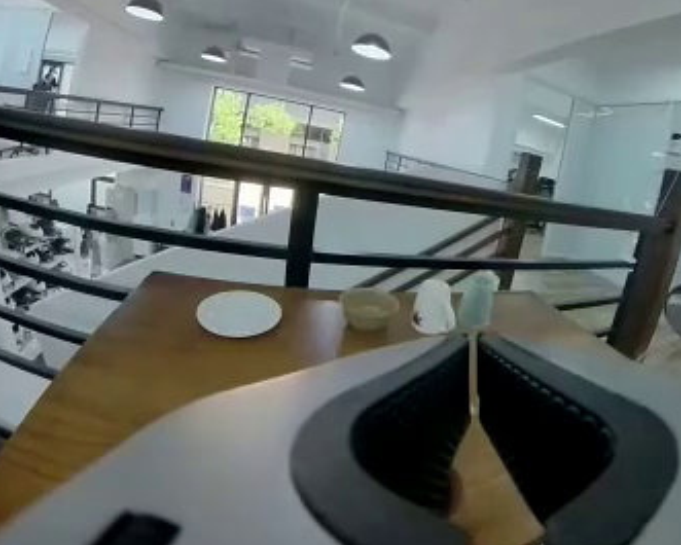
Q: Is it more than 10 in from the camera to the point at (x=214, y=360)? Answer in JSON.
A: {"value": true}
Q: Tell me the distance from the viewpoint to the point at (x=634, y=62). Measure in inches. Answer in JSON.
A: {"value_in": 79.8}
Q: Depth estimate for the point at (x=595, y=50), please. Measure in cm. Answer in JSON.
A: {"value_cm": 142.3}
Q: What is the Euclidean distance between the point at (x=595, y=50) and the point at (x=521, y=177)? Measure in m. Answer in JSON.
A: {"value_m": 1.273}
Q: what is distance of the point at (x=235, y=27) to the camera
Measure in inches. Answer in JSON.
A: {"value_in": 180.2}
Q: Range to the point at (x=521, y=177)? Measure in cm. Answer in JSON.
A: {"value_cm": 220.5}
